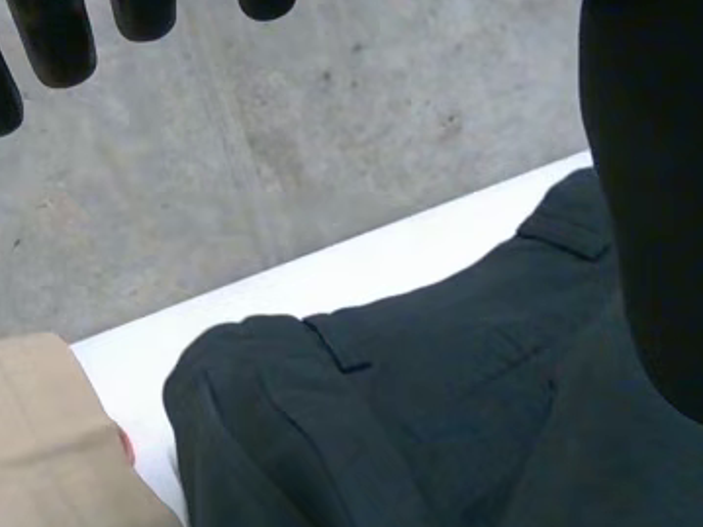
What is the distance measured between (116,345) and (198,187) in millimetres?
162

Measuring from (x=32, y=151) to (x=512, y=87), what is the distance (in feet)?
1.519

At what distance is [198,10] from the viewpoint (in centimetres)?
65.9

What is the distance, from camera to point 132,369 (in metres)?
0.552

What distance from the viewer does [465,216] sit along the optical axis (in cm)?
70.2

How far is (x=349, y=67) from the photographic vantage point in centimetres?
72.1

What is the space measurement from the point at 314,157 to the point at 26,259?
0.898ft

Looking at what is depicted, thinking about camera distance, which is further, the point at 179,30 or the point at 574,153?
the point at 574,153

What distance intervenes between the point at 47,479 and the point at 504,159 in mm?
621

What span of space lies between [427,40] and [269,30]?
0.515 feet

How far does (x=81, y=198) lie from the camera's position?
0.647 meters

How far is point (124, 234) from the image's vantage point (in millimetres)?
666

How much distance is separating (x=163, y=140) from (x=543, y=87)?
0.389 metres

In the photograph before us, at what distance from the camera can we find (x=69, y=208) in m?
0.644

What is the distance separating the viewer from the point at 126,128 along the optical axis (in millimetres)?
652

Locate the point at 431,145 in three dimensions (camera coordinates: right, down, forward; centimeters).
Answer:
(7.7, -11.5, 76.7)

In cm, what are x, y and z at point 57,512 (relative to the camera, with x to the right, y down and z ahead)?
(-10.3, 8.7, 25.8)

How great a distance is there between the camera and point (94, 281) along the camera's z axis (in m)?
0.662

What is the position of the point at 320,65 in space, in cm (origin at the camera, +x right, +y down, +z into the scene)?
(-3.0, -18.0, 70.9)

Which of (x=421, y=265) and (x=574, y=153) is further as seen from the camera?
(x=574, y=153)
